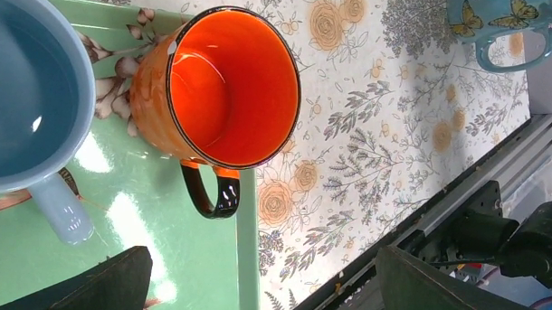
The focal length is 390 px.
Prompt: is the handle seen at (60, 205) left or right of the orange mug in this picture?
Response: Left.

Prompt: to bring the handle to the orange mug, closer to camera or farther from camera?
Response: Farther.

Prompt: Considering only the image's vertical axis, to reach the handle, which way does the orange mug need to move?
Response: Down.

